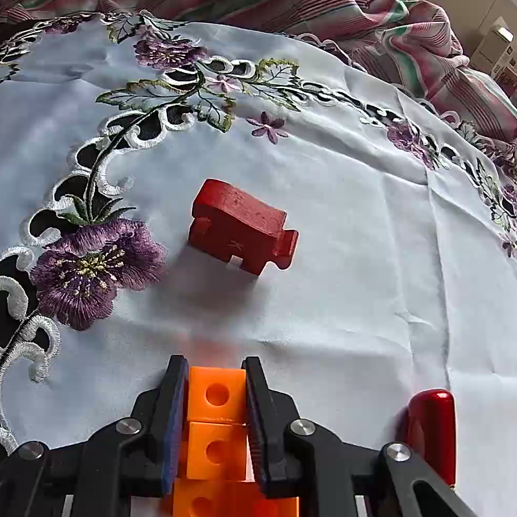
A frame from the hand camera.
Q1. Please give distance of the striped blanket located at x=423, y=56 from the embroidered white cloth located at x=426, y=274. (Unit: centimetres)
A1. Roughly 32.0 centimeters.

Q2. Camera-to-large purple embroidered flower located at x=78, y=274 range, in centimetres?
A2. Roughly 13.0 centimeters.

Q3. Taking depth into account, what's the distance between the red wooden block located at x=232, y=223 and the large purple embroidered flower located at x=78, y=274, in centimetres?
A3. Roughly 6.9 centimeters.

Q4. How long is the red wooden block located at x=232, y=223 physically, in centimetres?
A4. Roughly 4.6 centimeters.

